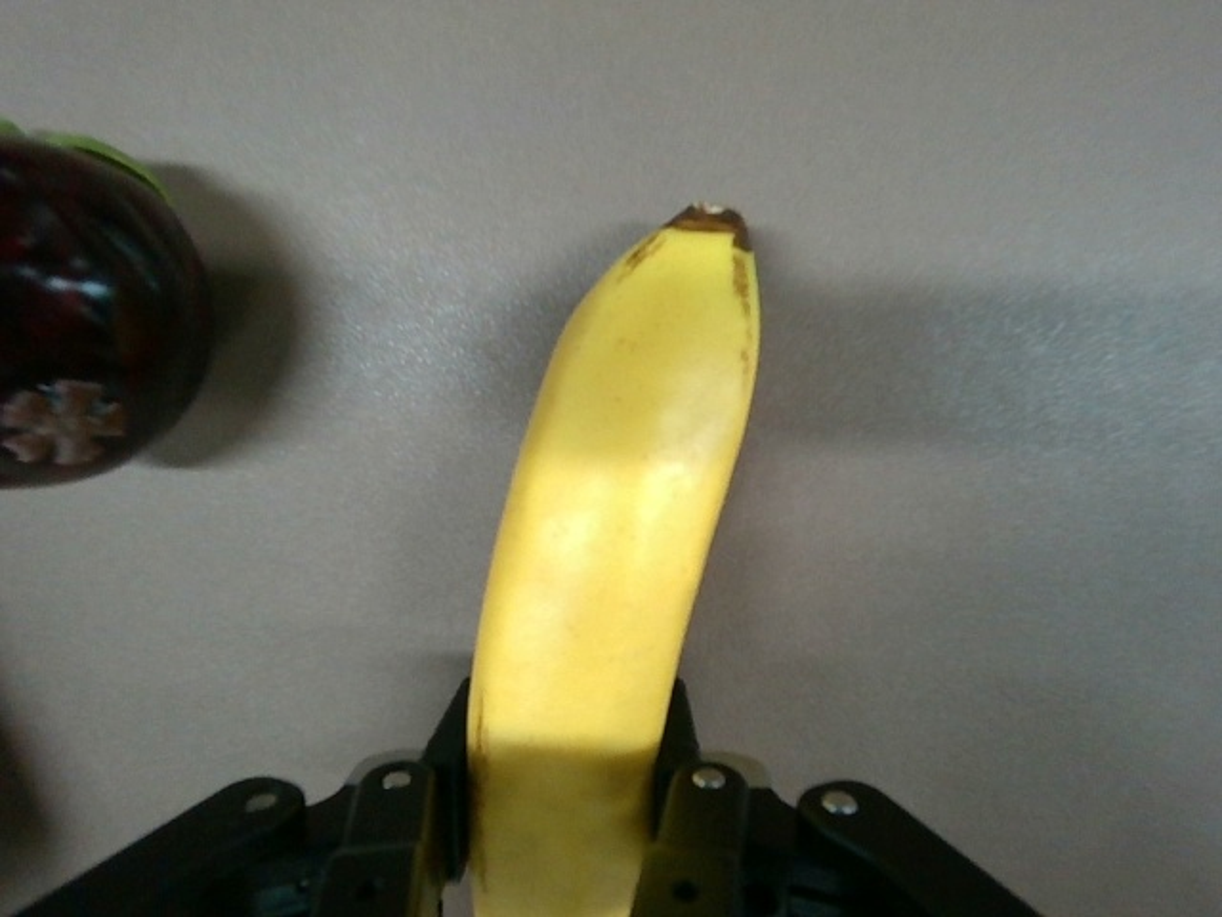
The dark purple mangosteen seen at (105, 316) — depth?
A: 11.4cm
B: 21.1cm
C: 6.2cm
A
